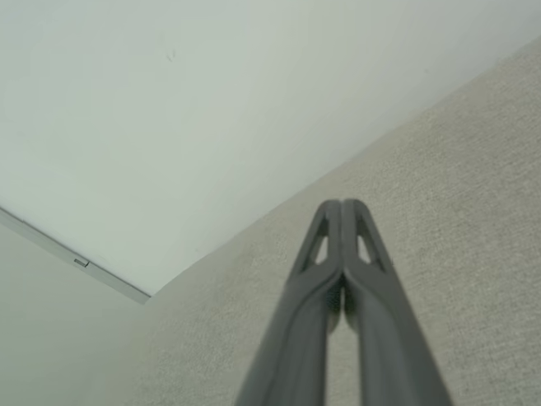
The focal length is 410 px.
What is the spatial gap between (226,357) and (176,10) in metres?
0.52

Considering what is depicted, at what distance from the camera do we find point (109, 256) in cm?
112.3

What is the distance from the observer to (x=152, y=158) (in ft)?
2.81

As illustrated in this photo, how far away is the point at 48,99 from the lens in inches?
32.30

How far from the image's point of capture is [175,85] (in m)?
0.73

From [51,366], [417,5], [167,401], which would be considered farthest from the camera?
[51,366]

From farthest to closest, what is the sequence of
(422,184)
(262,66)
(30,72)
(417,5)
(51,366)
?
1. (51,366)
2. (30,72)
3. (262,66)
4. (417,5)
5. (422,184)

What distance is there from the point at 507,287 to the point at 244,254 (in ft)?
1.24

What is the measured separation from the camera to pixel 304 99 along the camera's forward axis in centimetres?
68.1

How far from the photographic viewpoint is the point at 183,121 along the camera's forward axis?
77.6 cm

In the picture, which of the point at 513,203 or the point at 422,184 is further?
the point at 422,184

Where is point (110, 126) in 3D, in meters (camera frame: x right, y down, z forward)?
(-0.306, -0.151, 0.828)

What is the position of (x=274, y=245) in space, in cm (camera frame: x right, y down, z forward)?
(0.6, 4.9, 48.5)

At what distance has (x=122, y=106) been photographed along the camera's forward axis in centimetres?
78.9

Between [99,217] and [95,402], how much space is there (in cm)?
50.5

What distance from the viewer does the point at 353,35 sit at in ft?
1.94

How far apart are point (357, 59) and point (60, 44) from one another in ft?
1.68

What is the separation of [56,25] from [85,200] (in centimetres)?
41.0

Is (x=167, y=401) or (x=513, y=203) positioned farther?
(x=167, y=401)

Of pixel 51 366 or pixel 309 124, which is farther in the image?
pixel 51 366

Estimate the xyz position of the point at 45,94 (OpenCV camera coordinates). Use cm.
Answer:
(-41.9, -20.6, 81.4)

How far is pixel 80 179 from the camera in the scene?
949 mm

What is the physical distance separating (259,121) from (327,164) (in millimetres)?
147
